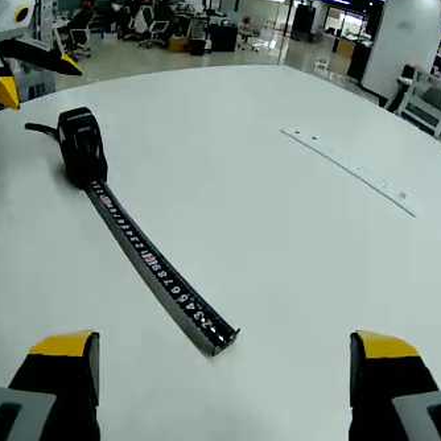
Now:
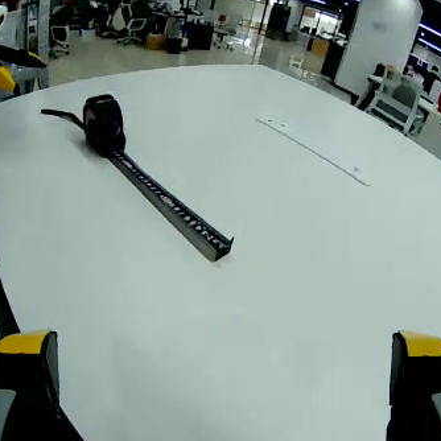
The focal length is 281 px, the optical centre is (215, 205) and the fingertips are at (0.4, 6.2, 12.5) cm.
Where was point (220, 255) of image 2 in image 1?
[220, 349]
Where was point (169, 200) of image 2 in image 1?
[154, 258]
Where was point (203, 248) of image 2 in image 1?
[195, 337]
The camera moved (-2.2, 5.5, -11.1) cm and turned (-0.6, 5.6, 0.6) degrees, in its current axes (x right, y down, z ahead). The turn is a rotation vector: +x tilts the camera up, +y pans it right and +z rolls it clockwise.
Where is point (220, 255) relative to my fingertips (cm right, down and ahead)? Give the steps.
Match in image 1: (220, 349)
Lens distortion: too large to triangulate
Estimated depth ≈ 31.0 cm
Right of the camera = (x − centre x) × depth / focal length = (220 − 215) × 31.0 / 281 = 0.6 cm
Down from the camera = (y − centre y) × depth / focal length = (255 − 205) × 31.0 / 281 = 5.5 cm
From the fingertips = (right, down, depth) − fingertips = (0.6, 5.5, 31.0) − (0.4, 6.2, 12.5) = (0.2, -0.7, 18.5) cm
If I closed now, would that point be between the fingertips? no
